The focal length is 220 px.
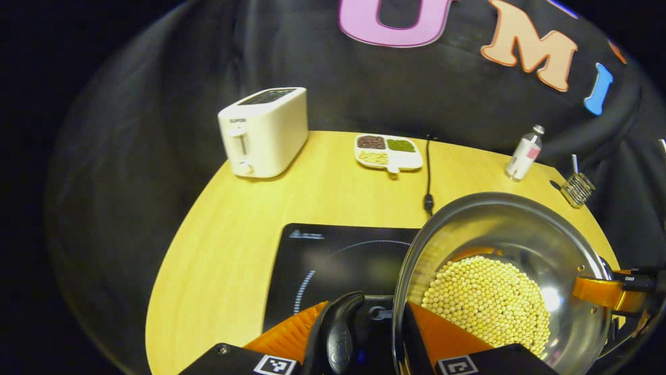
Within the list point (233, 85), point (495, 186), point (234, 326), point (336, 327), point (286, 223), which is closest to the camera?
point (336, 327)

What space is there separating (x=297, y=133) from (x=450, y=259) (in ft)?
1.321

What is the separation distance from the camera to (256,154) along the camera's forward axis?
0.373 meters

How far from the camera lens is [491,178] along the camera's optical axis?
447 millimetres

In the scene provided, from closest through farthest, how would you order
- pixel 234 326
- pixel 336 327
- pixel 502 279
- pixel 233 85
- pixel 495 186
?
pixel 336 327 < pixel 502 279 < pixel 234 326 < pixel 495 186 < pixel 233 85

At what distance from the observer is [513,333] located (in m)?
0.102

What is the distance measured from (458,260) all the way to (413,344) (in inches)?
5.39

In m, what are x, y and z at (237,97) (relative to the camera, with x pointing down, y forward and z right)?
(-0.319, 0.573, -0.303)

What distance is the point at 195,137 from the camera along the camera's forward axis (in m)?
0.481

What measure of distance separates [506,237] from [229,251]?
369 millimetres

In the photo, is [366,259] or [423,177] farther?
[423,177]

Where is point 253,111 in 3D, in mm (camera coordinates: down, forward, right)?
(-144, 323, -134)

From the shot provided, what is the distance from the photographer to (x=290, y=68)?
0.531 m

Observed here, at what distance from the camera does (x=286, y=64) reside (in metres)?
0.521

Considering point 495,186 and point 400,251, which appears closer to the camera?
point 400,251

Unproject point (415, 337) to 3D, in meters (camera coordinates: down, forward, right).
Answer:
(0.082, 0.075, 0.037)

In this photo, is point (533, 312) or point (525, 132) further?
point (525, 132)

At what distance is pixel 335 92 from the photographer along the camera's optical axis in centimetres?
57.0

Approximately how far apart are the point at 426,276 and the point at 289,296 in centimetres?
13.9

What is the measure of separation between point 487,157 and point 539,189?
0.644 feet

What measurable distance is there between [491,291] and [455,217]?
100 mm

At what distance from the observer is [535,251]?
15.4 cm

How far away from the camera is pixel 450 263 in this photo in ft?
0.570
